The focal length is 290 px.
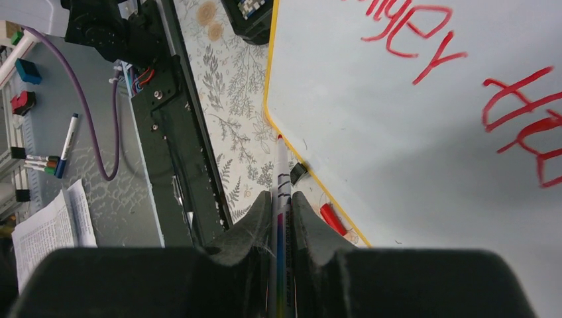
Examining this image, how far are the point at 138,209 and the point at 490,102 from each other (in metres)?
0.51

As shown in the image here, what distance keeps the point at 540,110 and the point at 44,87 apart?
2.856ft

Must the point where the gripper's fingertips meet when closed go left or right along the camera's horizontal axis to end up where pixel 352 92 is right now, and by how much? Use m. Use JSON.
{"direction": "right", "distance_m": 0.052}

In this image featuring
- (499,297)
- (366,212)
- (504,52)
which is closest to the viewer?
(499,297)

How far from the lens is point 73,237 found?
0.56 m

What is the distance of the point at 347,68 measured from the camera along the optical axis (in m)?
0.20

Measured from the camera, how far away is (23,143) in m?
0.69

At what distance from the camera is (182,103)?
0.46 meters

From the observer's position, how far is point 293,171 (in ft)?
1.09

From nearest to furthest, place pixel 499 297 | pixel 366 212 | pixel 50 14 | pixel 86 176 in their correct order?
pixel 499 297 → pixel 366 212 → pixel 50 14 → pixel 86 176

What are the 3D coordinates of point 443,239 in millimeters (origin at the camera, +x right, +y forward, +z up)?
(115, 205, -56)

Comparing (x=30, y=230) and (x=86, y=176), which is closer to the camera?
(x=86, y=176)

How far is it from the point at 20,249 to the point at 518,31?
36.01 inches

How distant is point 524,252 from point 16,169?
3.092 feet

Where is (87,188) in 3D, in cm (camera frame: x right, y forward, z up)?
(-38.7, 55.8, -5.1)

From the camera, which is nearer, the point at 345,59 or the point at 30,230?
the point at 345,59

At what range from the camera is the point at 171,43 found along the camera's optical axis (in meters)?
0.48

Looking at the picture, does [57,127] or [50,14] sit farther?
[57,127]

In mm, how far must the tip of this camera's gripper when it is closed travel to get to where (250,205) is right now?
251

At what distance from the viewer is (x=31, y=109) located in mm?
680

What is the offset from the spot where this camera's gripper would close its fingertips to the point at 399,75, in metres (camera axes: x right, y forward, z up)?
(0.070, 0.021, 0.070)

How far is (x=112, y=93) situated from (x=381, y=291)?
611mm

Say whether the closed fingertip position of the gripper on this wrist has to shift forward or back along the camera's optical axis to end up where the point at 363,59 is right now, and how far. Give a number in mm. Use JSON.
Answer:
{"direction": "forward", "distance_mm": 39}

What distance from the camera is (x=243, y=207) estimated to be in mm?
398

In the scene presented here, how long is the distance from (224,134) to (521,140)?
35.2 centimetres

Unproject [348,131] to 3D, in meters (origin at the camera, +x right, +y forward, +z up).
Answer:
(0.054, 0.239, 0.026)

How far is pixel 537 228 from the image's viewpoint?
0.475ft
